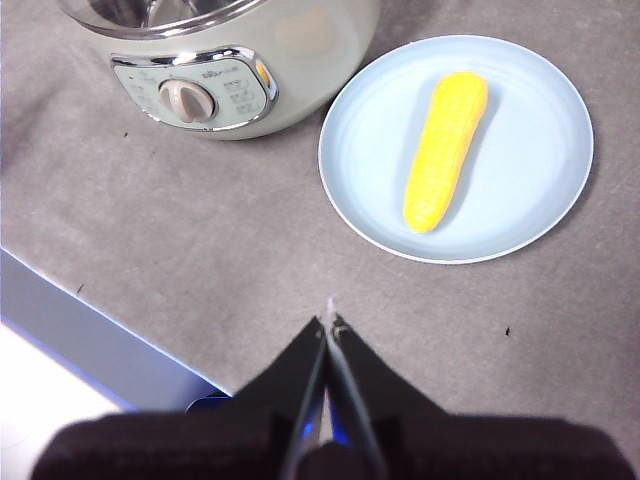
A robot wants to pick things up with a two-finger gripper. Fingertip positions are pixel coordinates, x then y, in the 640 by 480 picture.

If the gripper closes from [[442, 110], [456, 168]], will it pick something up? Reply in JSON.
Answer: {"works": false, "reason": "too_narrow"}

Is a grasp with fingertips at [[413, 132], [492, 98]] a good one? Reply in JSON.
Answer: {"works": true}

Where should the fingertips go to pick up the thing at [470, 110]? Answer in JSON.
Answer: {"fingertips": [[406, 155], [478, 169]]}

